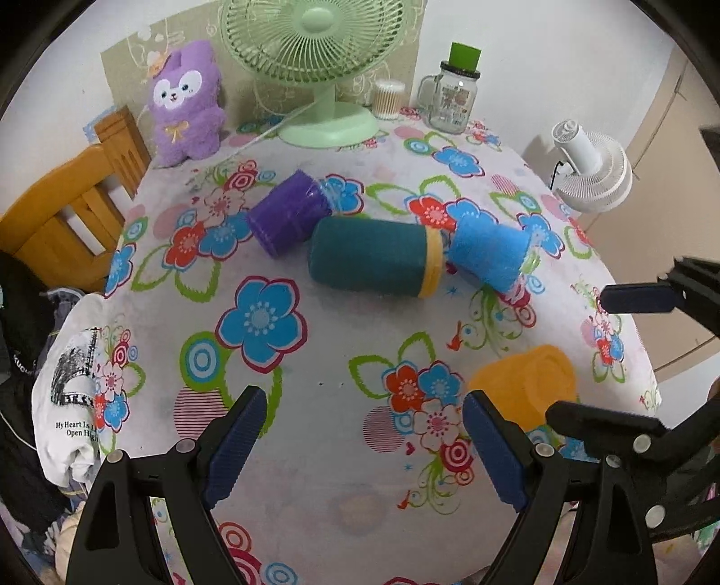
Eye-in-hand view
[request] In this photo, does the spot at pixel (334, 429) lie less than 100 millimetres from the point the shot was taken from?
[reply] No
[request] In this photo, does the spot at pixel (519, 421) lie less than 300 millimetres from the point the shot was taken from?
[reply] Yes
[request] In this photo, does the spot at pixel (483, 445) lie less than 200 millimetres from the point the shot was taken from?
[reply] Yes
